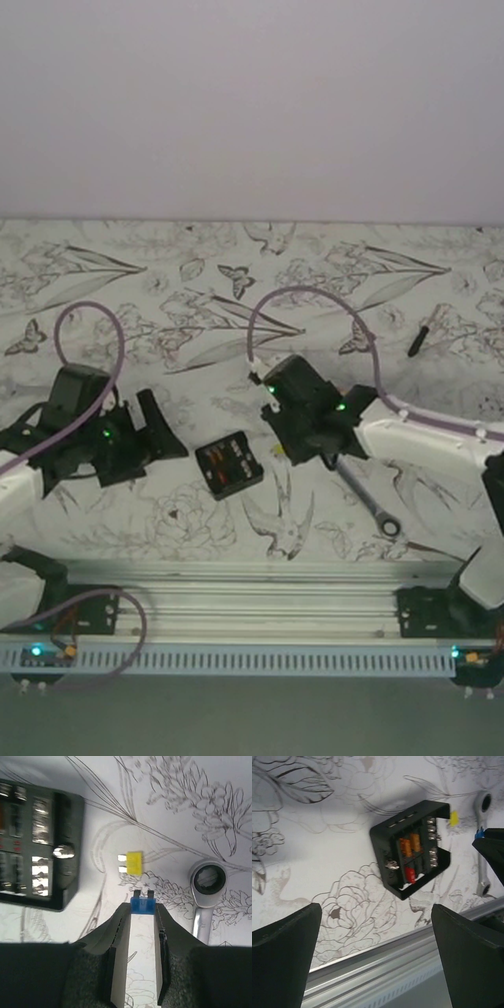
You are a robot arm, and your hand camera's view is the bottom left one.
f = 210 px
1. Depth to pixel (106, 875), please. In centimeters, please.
Approx. 18.1cm
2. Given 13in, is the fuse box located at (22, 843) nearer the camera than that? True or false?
True
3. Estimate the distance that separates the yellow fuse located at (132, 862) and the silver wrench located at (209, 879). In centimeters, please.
Approx. 6.7cm
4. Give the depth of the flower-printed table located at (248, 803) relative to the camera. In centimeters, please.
Approx. 15.1cm
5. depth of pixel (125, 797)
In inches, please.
Approx. 6.2in
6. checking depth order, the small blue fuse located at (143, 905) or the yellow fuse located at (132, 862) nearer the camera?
The small blue fuse
